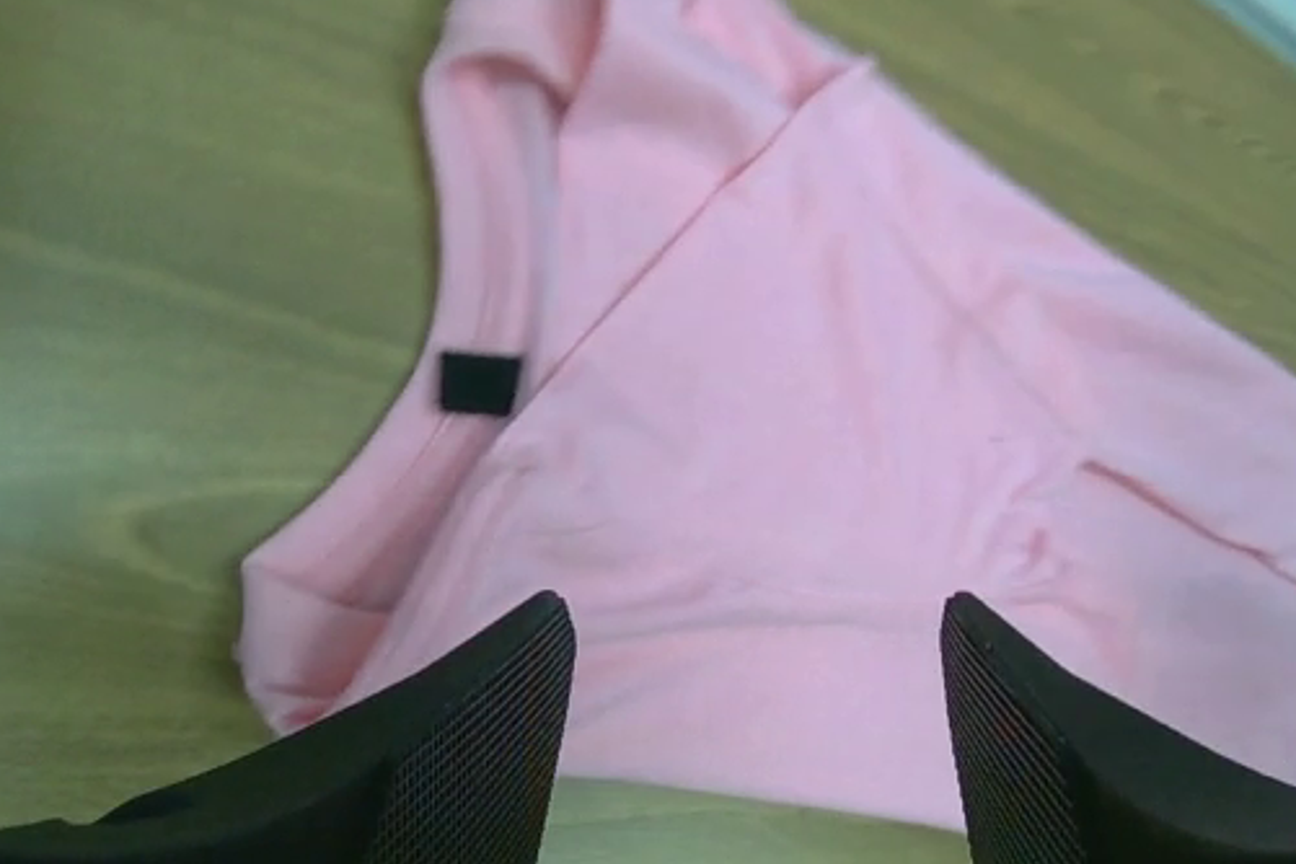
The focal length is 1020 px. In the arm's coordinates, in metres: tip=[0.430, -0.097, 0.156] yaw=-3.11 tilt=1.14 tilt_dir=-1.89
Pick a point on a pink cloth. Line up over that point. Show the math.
Pink cloth: pixel (842, 386)
Where the gripper would land: (458, 612)
Error right in the image ≈ 0.120 m
Error up in the image ≈ 0.073 m
Image right, in the arm's axes = (cos(yaw), sin(yaw)) = (cos(-3.11), sin(-3.11)) = (-1.000, -0.032)
Image up, in the arm's axes = (-sin(yaw), cos(yaw)) = (0.032, -1.000)
Move = error right × image right + error up × image up = 0.120 × (-1.000, -0.032) + 0.073 × (0.032, -1.000) = (-0.118, -0.077) m
New position = tip + move = (0.430, -0.097) + (-0.118, -0.077) = (0.312, -0.174) m
Length of the move = √((-0.118)² + (-0.077)²) = 0.141 m
Lined up before the move (within 0.02 m)? 0.141 ≥ 0.02, so no
